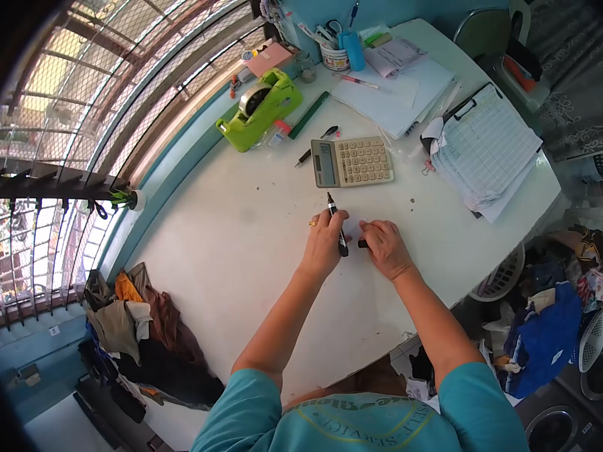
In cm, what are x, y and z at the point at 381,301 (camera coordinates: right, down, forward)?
(17.8, 16.9, 47.9)

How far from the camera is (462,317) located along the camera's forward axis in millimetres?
1028

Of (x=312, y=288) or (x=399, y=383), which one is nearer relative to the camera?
(x=312, y=288)

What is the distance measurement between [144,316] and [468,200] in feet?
3.263

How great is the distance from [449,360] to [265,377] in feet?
0.977

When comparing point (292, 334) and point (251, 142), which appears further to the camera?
point (251, 142)

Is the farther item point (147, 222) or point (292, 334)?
point (147, 222)

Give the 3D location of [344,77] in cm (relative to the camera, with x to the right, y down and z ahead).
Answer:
(9.3, -37.3, 48.3)

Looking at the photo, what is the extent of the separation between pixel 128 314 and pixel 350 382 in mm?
775

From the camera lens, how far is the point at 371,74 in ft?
1.509

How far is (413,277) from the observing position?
0.409 m

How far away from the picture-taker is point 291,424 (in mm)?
209

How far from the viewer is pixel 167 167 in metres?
0.533

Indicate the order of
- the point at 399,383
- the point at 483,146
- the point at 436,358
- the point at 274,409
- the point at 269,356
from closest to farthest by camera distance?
the point at 274,409 < the point at 436,358 < the point at 269,356 < the point at 483,146 < the point at 399,383

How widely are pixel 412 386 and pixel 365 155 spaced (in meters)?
1.050

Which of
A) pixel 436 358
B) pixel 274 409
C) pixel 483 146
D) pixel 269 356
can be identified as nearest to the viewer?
pixel 274 409

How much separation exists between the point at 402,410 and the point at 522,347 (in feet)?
2.849

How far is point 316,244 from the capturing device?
429 millimetres

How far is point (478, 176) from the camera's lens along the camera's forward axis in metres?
0.416

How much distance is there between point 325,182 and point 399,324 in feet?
1.201

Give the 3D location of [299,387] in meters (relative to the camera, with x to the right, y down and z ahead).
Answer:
(-0.018, 0.448, 0.532)

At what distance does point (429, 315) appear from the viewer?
1.077ft

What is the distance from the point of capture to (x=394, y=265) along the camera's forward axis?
1.398 ft
